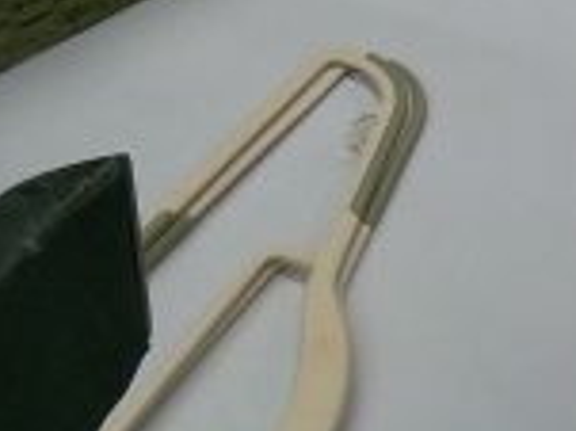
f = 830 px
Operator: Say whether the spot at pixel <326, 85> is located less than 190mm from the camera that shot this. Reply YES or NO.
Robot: NO
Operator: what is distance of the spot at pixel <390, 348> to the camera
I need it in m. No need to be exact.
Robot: 0.29m
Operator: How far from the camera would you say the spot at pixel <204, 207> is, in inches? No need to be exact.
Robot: 14in
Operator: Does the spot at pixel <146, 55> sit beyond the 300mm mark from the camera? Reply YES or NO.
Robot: YES
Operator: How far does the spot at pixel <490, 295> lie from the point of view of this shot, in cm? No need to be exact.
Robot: 29cm
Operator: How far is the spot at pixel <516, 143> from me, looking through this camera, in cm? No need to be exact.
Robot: 35cm
